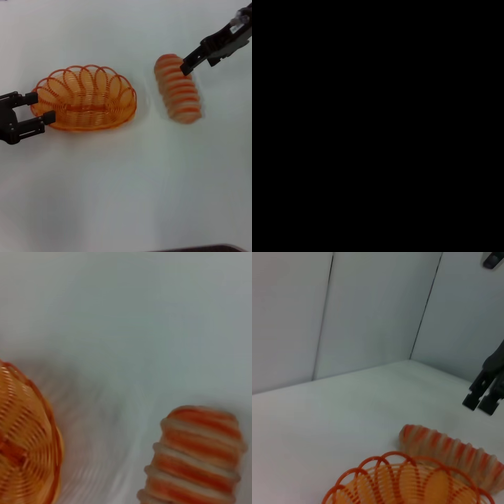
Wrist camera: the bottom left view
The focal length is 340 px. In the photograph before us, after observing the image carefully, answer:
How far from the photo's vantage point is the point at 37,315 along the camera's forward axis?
15.51 inches

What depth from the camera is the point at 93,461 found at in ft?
1.06

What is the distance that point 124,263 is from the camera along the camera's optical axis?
0.38 meters

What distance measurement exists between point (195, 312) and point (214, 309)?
17 millimetres

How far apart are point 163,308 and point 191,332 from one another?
0.139ft

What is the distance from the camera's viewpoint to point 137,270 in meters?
0.37

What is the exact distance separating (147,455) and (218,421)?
0.07 meters

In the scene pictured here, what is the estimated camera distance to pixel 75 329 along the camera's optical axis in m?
0.37

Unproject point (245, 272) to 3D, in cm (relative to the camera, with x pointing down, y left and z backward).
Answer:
(-9.8, -11.0, -32.1)

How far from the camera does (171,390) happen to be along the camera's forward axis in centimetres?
31.3

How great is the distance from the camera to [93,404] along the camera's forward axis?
341 mm

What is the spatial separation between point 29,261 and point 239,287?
0.820ft

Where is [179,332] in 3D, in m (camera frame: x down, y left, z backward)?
(-0.043, -0.051, -0.329)

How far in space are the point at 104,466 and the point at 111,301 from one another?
6.75 inches

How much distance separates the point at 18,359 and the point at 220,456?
0.785ft

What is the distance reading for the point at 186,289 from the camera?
13.35 inches

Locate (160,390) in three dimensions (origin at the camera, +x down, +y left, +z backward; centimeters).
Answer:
(1.1, -3.1, -31.7)

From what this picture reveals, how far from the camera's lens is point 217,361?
1.004ft
